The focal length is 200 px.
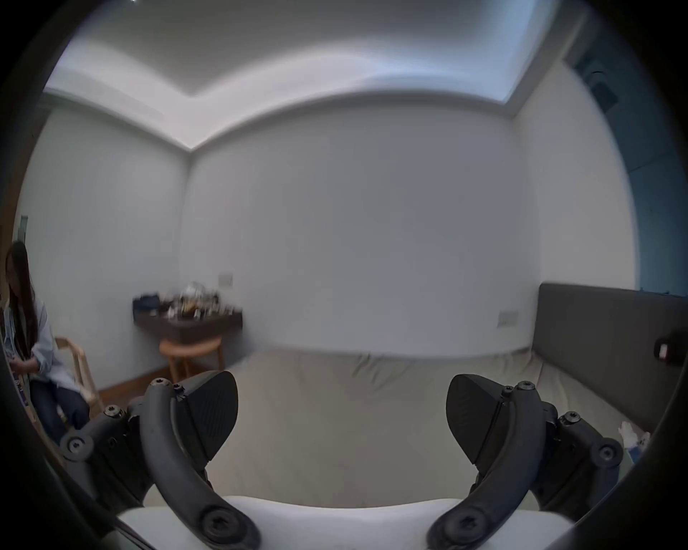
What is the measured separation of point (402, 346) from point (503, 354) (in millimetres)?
771

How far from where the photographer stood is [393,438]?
567mm

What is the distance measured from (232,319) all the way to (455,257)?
5.472ft

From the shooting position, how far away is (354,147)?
1.300 meters

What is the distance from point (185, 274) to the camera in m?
1.704

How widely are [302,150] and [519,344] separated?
220.7 cm

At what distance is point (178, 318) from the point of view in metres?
1.087

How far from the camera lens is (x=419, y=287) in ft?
4.058

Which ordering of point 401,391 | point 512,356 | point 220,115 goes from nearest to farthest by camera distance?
point 401,391 < point 512,356 < point 220,115

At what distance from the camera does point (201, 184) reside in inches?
64.71

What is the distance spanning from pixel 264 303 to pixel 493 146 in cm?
214.6

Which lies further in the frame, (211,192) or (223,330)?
(211,192)

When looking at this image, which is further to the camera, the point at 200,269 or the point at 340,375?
the point at 200,269

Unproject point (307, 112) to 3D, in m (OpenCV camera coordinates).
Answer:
(-0.299, -1.348, 1.306)

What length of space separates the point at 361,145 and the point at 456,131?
74.2cm

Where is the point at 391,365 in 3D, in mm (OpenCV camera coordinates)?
(295, 562, 1188)

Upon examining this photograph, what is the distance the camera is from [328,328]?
136.8 centimetres

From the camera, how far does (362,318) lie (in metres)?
1.317

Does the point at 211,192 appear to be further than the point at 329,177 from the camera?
Yes

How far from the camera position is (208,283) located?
161.9cm

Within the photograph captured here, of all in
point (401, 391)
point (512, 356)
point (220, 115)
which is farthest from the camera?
point (220, 115)

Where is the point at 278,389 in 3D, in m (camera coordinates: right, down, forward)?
(-0.332, 0.568, 0.890)

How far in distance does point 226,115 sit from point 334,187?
5.044ft
